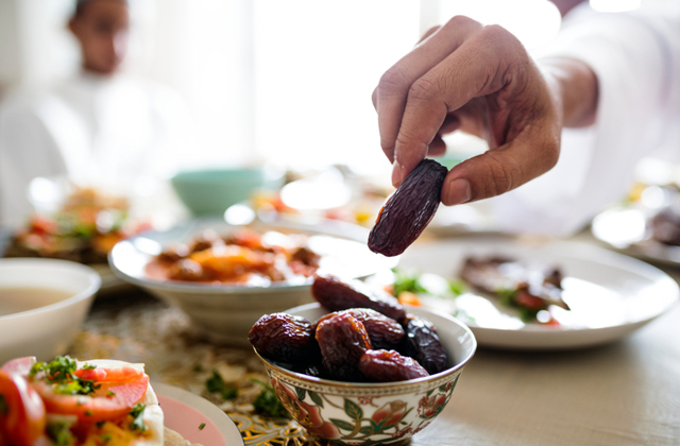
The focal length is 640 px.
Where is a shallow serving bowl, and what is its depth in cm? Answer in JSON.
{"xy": [242, 299], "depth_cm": 48.7}
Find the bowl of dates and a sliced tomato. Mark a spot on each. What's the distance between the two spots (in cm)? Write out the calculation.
Bowl of dates: pixel (361, 362), depth ≈ 35.4 cm
Sliced tomato: pixel (96, 402), depth ≈ 32.8 cm
Offset across the image ≈ 13.8 cm
Depth offset = 35.4 − 32.8 = 2.6 cm
Total distance = √(offset across the image² + depth offset²) = √(13.8² + 2.6²) = 14.0 cm
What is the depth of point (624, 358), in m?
0.518
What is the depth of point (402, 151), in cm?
43.2
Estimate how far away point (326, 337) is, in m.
0.359
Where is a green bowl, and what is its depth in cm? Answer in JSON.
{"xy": [222, 187], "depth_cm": 85.3}
